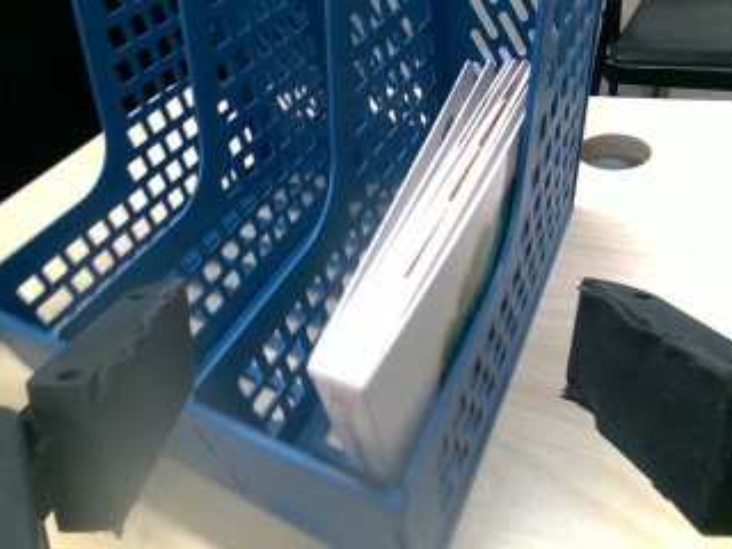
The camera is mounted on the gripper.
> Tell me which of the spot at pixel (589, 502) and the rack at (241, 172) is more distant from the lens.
rack at (241, 172)
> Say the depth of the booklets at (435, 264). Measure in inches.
6
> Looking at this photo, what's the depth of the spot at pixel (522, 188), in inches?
8
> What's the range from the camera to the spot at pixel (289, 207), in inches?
14
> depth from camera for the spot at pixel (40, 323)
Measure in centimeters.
28
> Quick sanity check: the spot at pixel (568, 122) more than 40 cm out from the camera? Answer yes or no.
no
